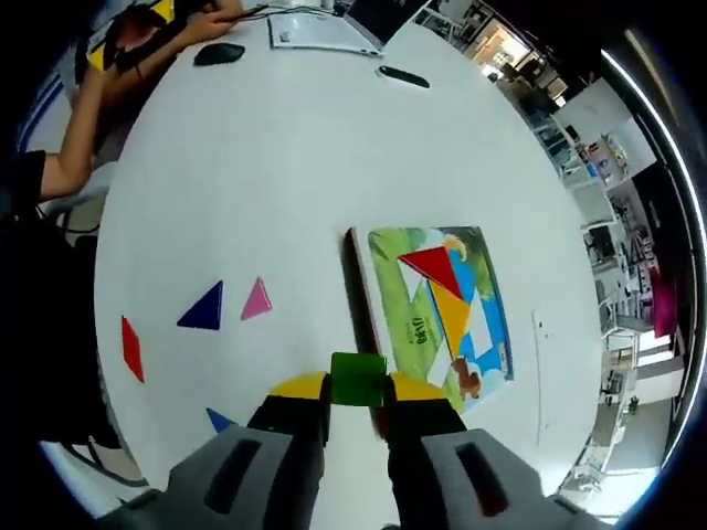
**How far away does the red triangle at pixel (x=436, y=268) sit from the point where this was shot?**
224 mm

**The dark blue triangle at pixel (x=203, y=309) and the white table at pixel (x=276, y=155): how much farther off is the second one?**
61 mm

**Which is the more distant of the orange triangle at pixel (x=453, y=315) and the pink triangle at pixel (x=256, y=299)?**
the orange triangle

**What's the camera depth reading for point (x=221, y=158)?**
203 mm

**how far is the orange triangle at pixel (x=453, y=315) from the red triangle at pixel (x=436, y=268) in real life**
50 mm

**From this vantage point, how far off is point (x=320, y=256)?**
211 mm

